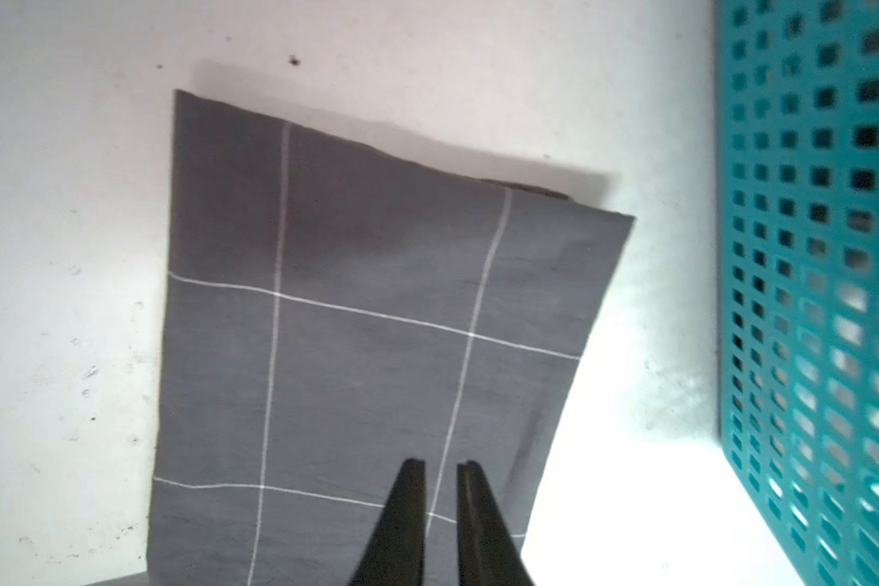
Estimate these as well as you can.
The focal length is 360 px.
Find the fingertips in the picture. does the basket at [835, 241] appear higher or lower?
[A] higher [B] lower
A
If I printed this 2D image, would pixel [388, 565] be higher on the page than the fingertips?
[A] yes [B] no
B
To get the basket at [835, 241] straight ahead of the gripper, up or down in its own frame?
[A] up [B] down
A
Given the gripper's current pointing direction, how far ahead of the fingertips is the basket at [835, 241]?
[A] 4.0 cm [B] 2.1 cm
A
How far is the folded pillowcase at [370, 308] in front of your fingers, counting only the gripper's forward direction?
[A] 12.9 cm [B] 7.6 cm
B
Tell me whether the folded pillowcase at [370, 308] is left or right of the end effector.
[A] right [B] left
B
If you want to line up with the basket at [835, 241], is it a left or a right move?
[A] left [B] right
B
